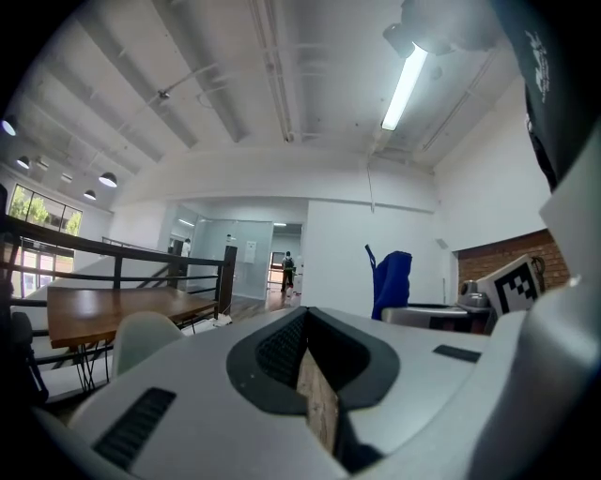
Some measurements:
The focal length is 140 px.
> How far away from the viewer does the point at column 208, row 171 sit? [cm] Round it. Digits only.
251
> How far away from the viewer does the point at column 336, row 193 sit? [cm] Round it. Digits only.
215
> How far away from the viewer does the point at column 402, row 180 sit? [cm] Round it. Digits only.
216
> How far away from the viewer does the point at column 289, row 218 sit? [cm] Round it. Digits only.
415
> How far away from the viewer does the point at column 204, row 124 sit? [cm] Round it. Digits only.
217
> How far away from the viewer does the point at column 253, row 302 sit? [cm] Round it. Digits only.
344
